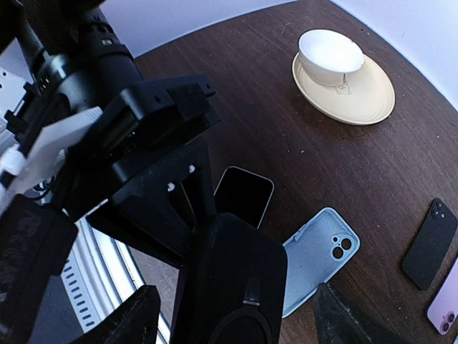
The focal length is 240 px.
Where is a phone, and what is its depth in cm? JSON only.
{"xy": [244, 193], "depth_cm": 32.2}
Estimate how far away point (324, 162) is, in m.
0.344
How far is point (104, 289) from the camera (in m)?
0.277
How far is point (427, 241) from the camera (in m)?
0.280
